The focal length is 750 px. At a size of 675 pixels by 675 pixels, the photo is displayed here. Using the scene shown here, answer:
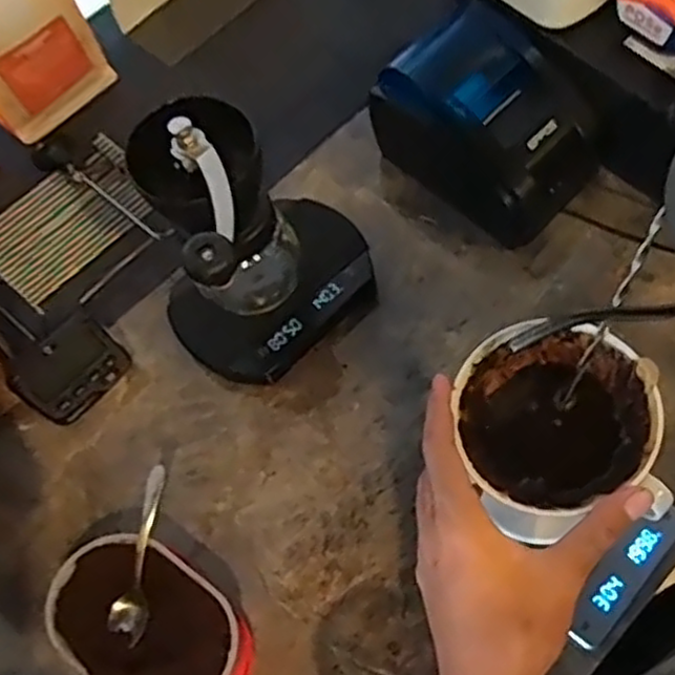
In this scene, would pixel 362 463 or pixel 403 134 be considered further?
pixel 403 134

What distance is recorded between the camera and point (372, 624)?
556mm

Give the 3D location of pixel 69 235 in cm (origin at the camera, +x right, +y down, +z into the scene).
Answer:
(-22.5, -8.2, 71.0)

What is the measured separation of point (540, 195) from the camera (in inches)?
26.04

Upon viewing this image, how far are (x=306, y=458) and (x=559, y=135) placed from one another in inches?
13.70

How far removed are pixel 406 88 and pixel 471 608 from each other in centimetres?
47.0

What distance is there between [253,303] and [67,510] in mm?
229

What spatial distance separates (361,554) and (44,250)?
37.5 cm

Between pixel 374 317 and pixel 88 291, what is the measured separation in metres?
0.250

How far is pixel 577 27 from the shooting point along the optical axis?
64.8 centimetres

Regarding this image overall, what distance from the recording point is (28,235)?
69.7cm

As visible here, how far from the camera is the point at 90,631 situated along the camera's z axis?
1.798 ft

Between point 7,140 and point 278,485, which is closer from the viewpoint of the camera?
point 278,485

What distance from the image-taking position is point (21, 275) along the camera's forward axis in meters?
0.685

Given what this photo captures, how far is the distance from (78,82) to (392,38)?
34.7cm

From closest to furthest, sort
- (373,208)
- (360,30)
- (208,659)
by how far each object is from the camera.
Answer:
(208,659) → (373,208) → (360,30)

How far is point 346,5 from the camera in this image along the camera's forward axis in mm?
916

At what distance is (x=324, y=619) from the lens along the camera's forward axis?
56.2cm

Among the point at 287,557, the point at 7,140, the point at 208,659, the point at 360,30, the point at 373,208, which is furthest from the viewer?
the point at 360,30

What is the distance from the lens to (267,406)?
0.653 metres

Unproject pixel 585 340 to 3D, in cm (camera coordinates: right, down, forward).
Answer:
(14.3, 0.2, 41.9)

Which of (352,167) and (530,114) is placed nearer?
(530,114)

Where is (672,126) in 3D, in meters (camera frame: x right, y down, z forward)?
(0.275, -0.171, 0.607)
